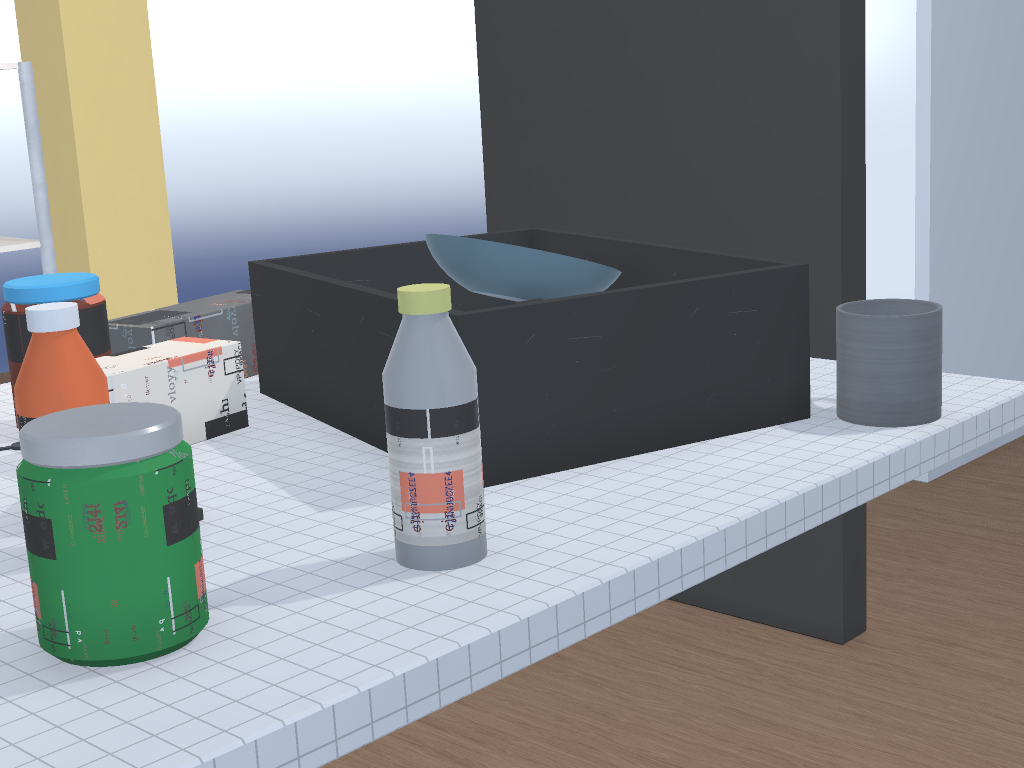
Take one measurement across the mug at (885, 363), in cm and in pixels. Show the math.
True size ≈ 7.6 cm
Endpoints: (836, 363), (941, 363)
Size in the image = 941 - 836 = 105 px
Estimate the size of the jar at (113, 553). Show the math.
True size ≈ 13.4 cm
Endpoints: (98, 404), (125, 664)
Size in the image = √((125 - 98)² + (664 - 404)²) = 261 px
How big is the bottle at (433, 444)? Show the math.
True size ≈ 16.3 cm
Endpoints: (423, 284), (442, 570)
Size in the image = √((442 - 423)² + (570 - 284)²) = 287 px
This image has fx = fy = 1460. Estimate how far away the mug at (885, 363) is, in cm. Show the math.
Depth = focal length · true size / size in the image = 1460 · 7.6 / 105 = 105.7 cm
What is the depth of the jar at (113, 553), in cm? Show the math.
Depth = focal length · true size / size in the image = 1460 · 13.4 / 261 = 75.0 cm
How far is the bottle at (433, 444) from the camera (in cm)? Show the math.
Depth = focal length · true size / size in the image = 1460 · 16.3 / 287 = 82.9 cm
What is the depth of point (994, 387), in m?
1.20
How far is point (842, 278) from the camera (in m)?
2.52
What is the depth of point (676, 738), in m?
2.34
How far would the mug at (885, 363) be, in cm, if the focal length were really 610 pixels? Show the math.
Depth = focal length · true size / size in the image = 610 · 7.6 / 105 = 44.2 cm
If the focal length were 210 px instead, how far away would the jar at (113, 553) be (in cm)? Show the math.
Depth = focal length · true size / size in the image = 210 · 13.4 / 261 = 10.8 cm
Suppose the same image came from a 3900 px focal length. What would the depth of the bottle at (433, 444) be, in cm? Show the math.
Depth = focal length · true size / size in the image = 3900 · 16.3 / 287 = 221.5 cm
